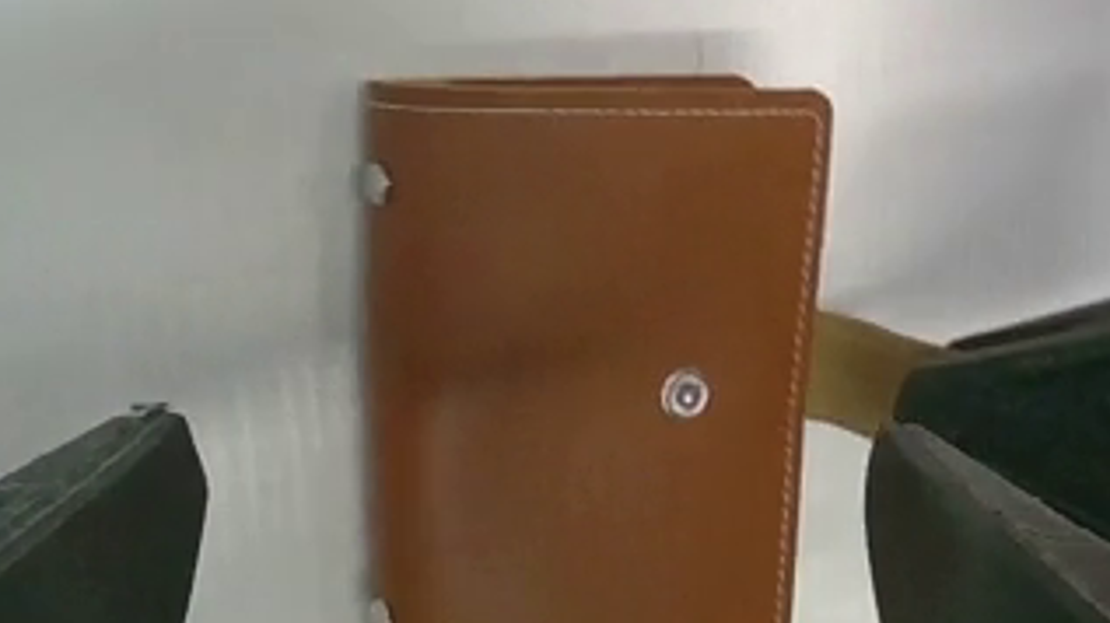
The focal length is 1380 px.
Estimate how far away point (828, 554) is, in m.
0.29
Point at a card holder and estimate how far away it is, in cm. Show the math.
Location: (590, 243)
Edges: (369, 395), (803, 395)
Span in the image = 803 - 369 = 434 px
Physical span ≈ 7.5 cm
Distance from the camera = focal length · physical span / span in the image = 1380 · 7.5 / 434 = 23.8 cm
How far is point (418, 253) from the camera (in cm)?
21.5
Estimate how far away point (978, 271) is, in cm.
29.8
